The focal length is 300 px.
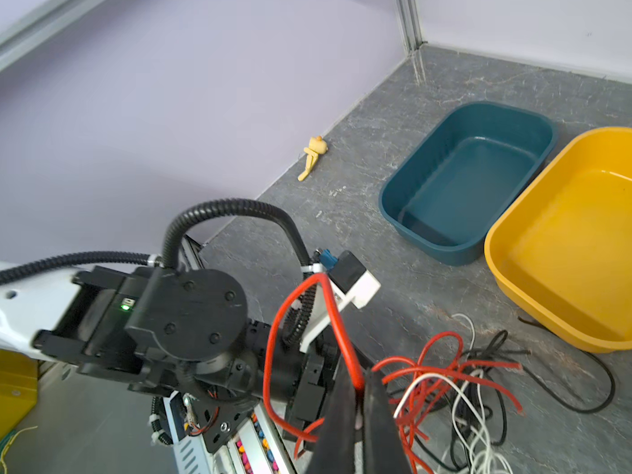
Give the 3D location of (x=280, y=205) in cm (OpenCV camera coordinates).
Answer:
(-6.8, -6.4, 63.7)

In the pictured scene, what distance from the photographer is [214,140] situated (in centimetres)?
63.9

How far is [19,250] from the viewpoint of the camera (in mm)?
588

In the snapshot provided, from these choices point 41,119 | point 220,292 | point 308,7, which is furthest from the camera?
point 308,7

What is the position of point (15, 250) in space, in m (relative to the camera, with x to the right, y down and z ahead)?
(-0.497, 0.019, 0.585)

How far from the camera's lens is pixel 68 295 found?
0.245m

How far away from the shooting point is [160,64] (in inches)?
21.04

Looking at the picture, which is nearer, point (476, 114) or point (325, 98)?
point (476, 114)

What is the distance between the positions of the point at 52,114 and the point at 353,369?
62.0 cm

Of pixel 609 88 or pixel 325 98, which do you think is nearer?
pixel 609 88

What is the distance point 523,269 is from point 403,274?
153 mm

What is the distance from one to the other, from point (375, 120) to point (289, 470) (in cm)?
58.2

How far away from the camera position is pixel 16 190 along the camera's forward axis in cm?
54.0

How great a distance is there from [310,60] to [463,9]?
347 millimetres

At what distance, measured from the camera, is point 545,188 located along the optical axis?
342 mm

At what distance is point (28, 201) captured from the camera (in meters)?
0.555

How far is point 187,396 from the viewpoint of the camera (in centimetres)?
49.8

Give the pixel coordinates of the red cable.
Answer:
(338, 327)
